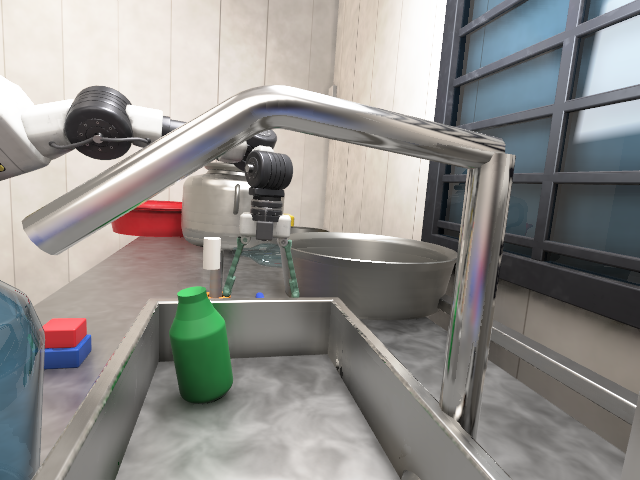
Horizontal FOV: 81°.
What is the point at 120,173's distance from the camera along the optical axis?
238mm

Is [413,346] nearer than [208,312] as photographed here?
No

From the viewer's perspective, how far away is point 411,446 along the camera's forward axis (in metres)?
0.37

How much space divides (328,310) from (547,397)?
22.78 inches

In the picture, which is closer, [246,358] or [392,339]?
[246,358]

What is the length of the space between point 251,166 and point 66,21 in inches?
92.47

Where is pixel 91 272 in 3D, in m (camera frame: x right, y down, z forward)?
(-0.668, 0.095, 1.101)

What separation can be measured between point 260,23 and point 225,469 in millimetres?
2697

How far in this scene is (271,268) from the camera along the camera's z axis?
1313 millimetres

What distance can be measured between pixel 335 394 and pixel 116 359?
0.965 ft

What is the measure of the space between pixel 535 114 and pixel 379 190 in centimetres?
97.9

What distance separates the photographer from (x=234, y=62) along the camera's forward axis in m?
2.49

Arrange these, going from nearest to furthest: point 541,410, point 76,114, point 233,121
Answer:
point 233,121 < point 541,410 < point 76,114

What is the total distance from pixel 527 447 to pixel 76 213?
20.89 inches

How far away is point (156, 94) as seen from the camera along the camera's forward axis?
2405mm

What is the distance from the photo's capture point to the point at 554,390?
0.83 meters

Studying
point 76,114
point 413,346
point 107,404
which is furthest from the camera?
point 413,346

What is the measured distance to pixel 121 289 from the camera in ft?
3.15

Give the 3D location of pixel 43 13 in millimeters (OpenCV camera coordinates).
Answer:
(-1614, -1322, 2199)

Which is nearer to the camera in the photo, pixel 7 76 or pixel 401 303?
pixel 401 303

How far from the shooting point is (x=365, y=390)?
0.49m

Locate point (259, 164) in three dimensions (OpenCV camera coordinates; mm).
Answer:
(-113, -141, 703)

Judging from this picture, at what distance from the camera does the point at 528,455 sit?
44.1cm
